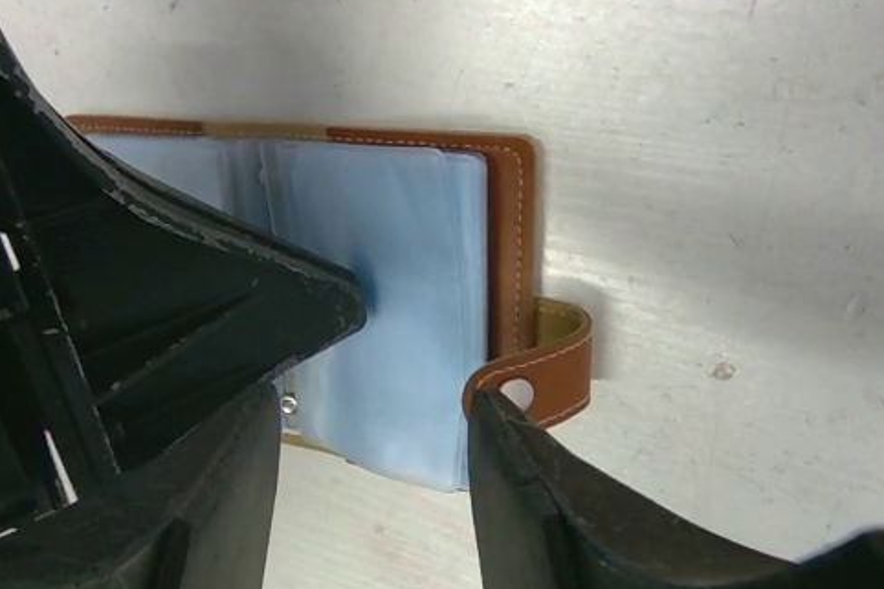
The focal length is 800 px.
Measure the sideways offset of the card holder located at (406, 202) from the jaws. (Unit: mm) Number only. Count left as positive.
Answer: -8
